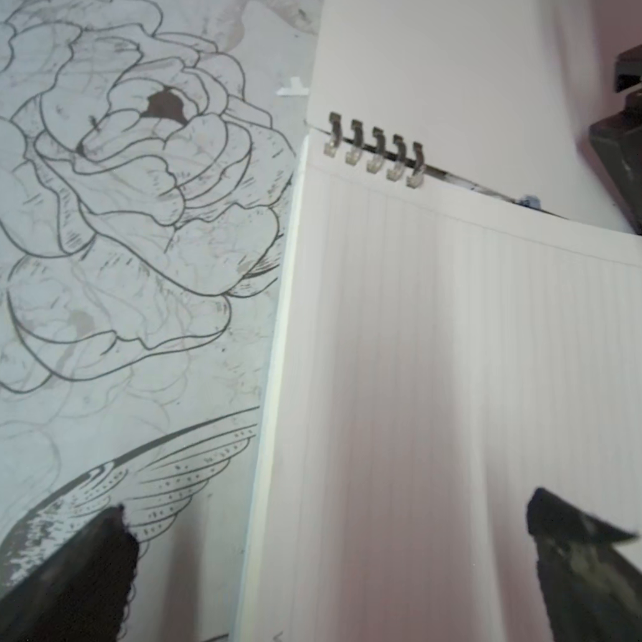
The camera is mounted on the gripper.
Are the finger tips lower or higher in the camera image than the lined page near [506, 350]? In the camera image, the finger tips appear lower than the lined page near [506, 350].
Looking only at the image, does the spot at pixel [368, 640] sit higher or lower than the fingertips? In the image, the spot at pixel [368, 640] appears lower than the fingertips.
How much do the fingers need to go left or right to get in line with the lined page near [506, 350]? Roughly 7.4cm right for the lined page.
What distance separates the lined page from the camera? 18.1cm from the camera.
